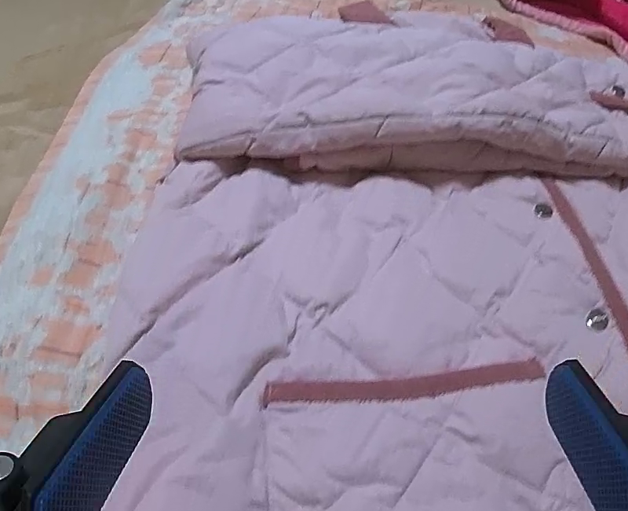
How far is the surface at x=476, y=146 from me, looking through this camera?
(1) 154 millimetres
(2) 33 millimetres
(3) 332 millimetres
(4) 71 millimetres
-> (3)
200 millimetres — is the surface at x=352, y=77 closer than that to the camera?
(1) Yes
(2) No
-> (2)
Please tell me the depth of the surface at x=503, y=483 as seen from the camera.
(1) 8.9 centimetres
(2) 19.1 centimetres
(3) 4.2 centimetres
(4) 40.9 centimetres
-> (2)
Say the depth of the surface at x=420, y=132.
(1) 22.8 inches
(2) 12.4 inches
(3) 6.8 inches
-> (2)
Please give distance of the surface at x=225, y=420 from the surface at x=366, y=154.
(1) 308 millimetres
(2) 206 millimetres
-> (2)
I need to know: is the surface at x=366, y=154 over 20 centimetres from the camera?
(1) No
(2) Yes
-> (2)
